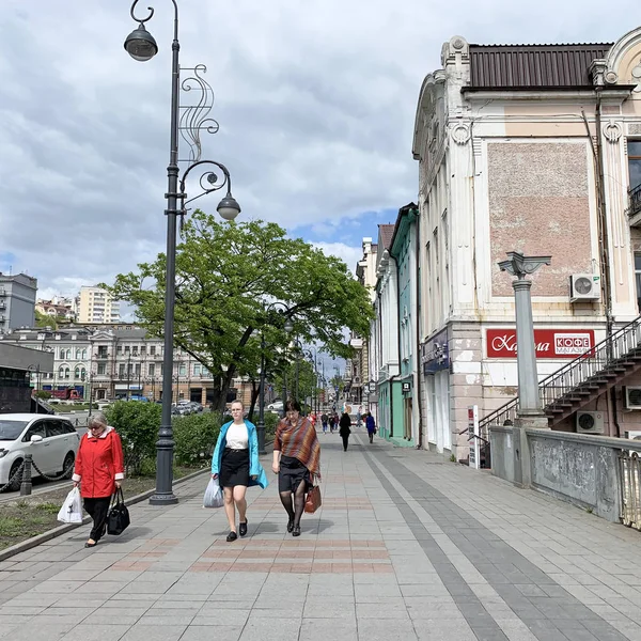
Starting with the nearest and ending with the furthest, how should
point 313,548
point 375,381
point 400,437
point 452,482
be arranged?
point 313,548 → point 452,482 → point 400,437 → point 375,381

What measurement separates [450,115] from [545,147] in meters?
3.26

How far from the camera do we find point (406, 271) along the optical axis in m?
35.2

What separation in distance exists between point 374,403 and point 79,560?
50307mm

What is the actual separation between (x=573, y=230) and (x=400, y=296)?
61.5 ft

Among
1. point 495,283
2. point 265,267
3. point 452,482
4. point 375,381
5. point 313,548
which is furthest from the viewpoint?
point 375,381

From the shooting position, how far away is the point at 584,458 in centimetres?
1014

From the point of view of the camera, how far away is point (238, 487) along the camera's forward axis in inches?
314

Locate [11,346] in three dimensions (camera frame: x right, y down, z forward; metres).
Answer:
(-18.09, 1.53, 38.12)

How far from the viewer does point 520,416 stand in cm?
1355

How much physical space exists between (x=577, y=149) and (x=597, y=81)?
2.34 metres

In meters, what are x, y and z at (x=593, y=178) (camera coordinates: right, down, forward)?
(8.84, -4.58, 21.11)

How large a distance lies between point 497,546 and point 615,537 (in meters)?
1.65

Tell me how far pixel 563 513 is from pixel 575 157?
14.7m

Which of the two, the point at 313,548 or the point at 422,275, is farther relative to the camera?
the point at 422,275

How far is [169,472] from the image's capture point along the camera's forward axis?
11.0m

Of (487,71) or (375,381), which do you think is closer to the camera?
(487,71)

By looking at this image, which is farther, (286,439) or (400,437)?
(400,437)

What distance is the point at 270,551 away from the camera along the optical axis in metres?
7.36

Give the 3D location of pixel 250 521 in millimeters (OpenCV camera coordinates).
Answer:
(-1013, 2916, 9438)

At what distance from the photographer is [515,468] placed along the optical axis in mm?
13641

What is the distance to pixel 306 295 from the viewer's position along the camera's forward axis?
86.2 feet

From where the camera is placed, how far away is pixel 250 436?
8.16m
